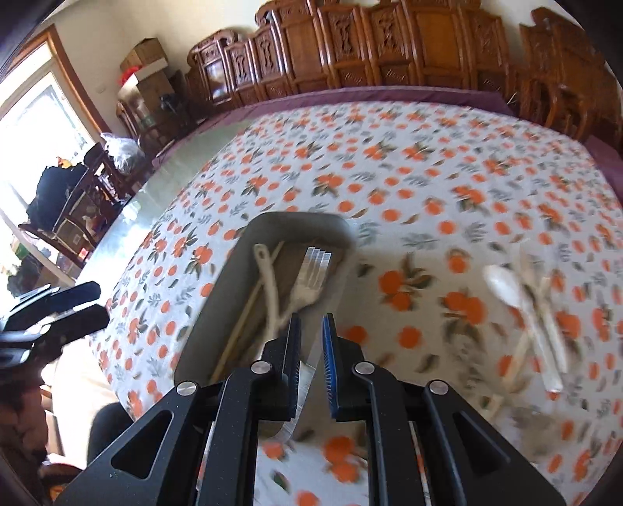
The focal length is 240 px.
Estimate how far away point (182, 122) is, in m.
1.415
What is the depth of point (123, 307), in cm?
33.3
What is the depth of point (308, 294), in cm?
23.1
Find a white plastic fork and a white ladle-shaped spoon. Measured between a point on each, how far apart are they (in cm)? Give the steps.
White plastic fork: pixel (312, 274), depth ≈ 23.6 cm
White ladle-shaped spoon: pixel (502, 281), depth ≈ 17.3 cm
Offset in the image plane ≈ 18.1 cm
Depth offset = 23.6 - 17.3 = 6.3 cm
Total distance = √(offset in the image plane² + depth offset²) = √(18.1² + 6.3²) = 19.2 cm
